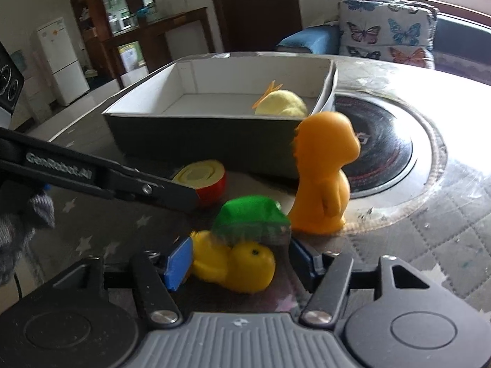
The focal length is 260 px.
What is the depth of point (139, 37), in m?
1.957
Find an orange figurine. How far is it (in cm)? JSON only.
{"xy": [325, 177], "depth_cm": 17.1}
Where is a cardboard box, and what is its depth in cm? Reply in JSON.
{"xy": [205, 138], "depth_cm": 26.8}
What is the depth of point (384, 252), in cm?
17.7
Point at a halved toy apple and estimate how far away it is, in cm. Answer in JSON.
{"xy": [205, 180], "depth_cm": 23.5}
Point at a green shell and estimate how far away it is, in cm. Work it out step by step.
Position in the image: (252, 216)
Opposite edges: (214, 220), (288, 219)
Size in pixels = sqrt((288 - 214)^2 + (220 - 219)^2) = 74 px
Physical size: about 4.7 cm
Depth = focal length * physical size / size in pixels = 260 * 4.7 / 74 = 16.5 cm
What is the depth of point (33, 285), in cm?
20.6
